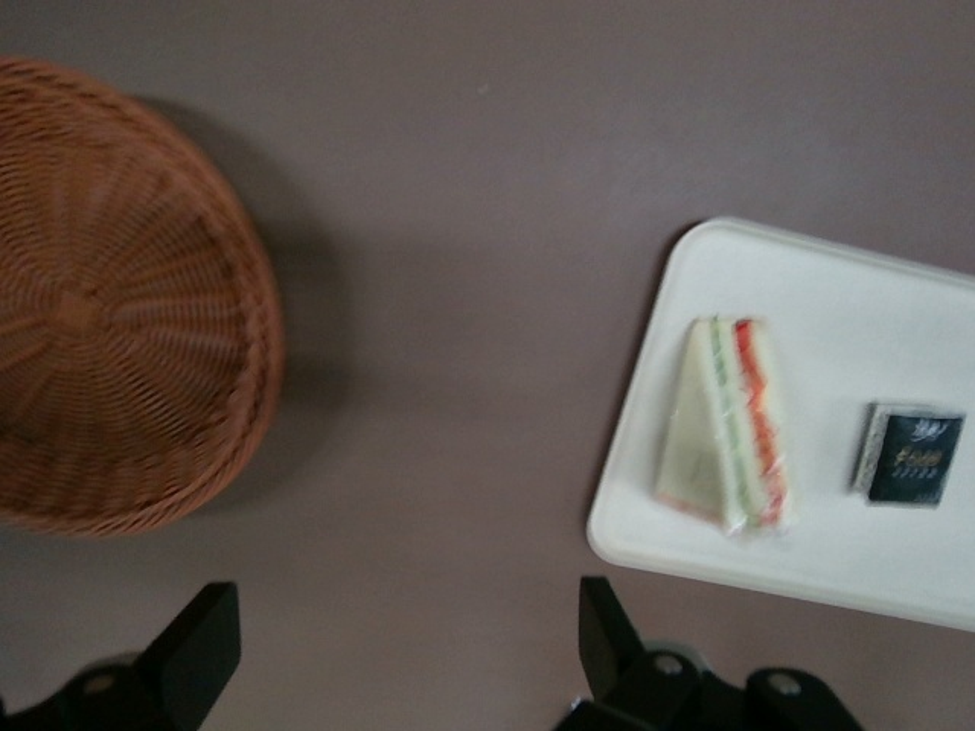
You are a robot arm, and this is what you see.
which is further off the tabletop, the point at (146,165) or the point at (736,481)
point at (736,481)

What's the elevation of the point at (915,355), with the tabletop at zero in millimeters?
0

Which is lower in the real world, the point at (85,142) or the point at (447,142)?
point at (447,142)

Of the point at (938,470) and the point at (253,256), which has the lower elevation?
point at (938,470)

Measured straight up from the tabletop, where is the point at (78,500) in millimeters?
40

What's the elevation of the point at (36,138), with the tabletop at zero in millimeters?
18

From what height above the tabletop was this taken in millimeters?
405

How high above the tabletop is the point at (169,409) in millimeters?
16

